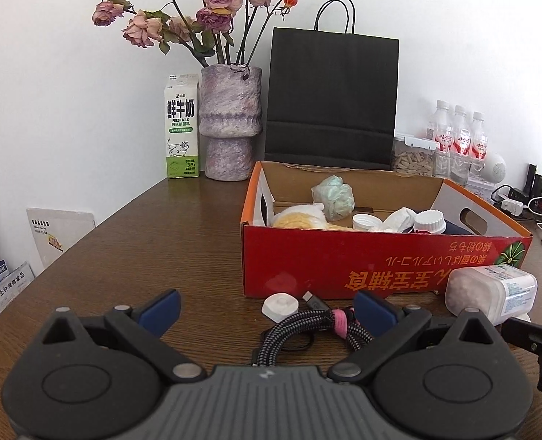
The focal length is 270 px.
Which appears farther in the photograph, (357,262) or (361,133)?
(361,133)

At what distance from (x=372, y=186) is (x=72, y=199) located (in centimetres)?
90.8

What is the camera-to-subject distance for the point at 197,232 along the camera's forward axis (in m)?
0.348

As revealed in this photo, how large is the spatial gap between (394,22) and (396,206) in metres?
0.468

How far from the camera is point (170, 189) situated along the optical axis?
51.2 cm

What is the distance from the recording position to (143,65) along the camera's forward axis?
57.3 cm

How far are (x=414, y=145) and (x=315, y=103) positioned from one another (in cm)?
21.9

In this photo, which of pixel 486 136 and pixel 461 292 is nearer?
pixel 461 292

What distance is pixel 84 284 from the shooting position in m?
0.228

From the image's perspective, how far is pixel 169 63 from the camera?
57.0cm

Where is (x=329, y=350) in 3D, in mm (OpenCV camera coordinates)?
(43, 95, 180)

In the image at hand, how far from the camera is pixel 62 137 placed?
66.3 centimetres

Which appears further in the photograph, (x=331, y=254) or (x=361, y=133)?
(x=361, y=133)

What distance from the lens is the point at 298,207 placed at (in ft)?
1.011

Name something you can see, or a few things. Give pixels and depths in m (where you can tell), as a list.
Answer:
- milk carton (181,126): 0.540 m
- black paper bag (332,104): 0.487 m
- clear cotton-swab tub (492,294)
- red cardboard box (343,264): 0.213 m
- bundled braided cable (306,326)

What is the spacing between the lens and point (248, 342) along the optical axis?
0.612 ft

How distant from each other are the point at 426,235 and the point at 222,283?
189 millimetres

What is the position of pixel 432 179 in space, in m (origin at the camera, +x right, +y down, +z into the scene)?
(0.280, -0.071, 0.410)
